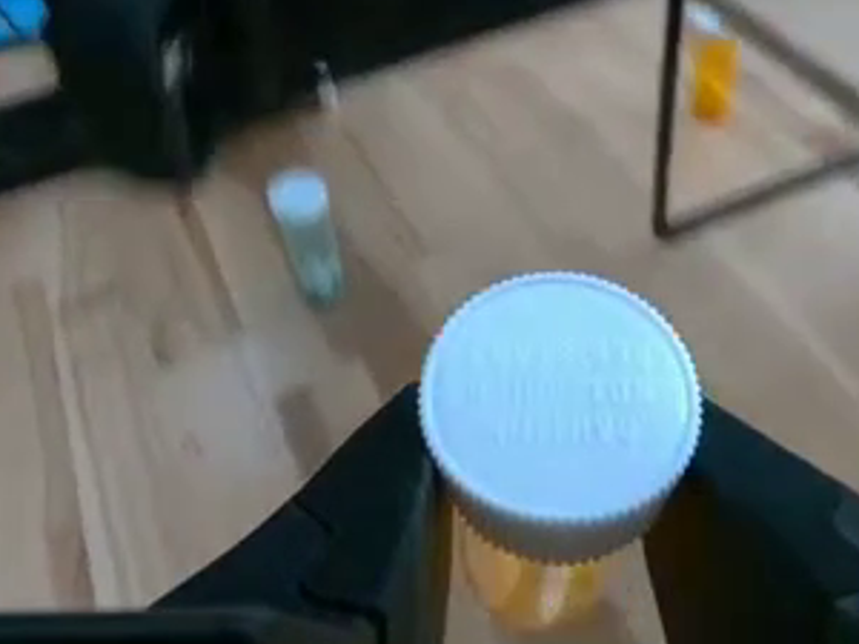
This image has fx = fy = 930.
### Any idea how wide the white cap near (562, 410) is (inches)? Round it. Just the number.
1

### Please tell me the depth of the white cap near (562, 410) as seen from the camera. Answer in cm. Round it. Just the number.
9

